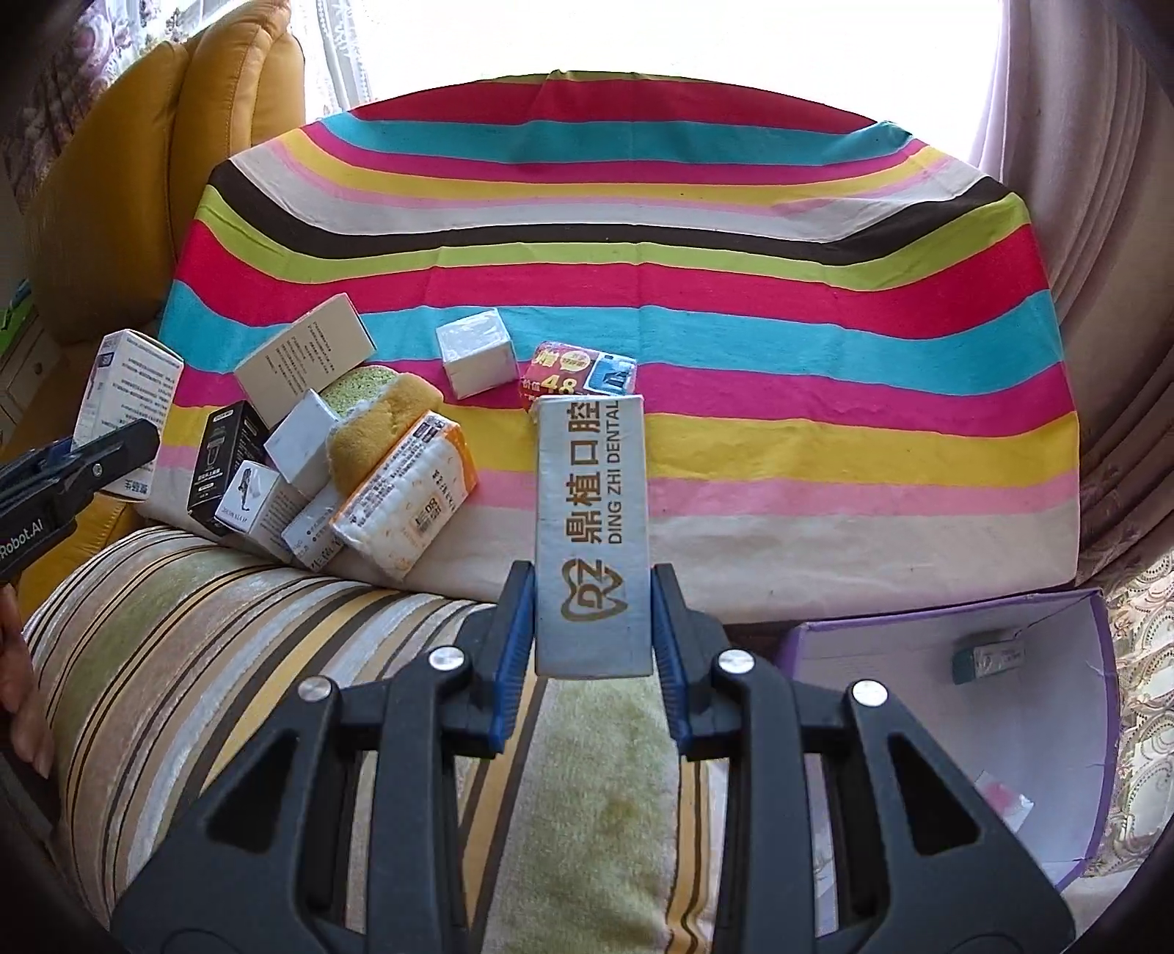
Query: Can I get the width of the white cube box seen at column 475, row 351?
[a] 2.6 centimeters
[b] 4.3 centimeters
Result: b
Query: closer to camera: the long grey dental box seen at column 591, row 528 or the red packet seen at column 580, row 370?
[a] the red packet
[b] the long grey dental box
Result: b
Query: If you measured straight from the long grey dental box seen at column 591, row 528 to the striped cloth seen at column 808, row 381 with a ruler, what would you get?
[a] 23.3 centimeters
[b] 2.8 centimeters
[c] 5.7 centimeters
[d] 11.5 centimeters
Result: a
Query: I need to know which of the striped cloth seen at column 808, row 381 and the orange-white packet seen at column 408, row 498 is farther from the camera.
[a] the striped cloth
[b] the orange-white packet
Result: a
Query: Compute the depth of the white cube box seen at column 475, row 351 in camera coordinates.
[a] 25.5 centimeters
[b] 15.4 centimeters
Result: a
